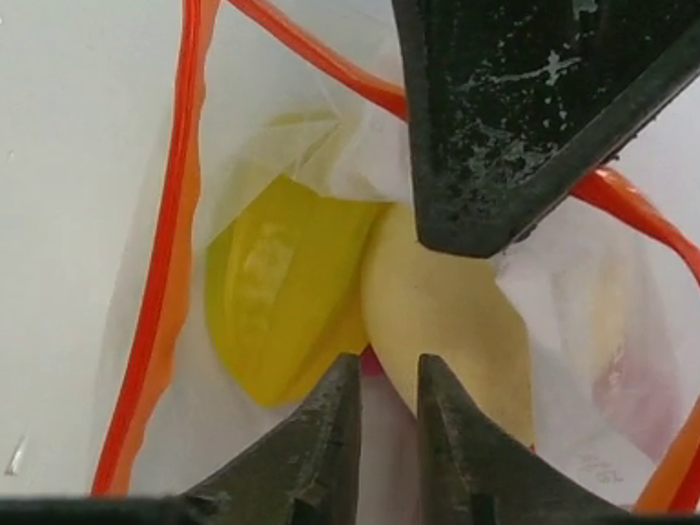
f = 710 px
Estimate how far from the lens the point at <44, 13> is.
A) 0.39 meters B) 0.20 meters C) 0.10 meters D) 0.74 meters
B
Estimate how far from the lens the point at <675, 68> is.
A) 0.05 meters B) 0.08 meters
B
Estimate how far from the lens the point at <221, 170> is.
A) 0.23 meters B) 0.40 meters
A
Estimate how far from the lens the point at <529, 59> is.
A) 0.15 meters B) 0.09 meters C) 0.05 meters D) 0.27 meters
B
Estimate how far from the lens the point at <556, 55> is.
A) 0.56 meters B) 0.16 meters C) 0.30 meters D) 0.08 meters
D
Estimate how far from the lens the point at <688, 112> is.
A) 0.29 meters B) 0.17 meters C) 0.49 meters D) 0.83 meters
C
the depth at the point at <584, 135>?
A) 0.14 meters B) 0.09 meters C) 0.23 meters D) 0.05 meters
B
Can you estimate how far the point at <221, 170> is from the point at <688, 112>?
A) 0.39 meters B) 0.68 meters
A
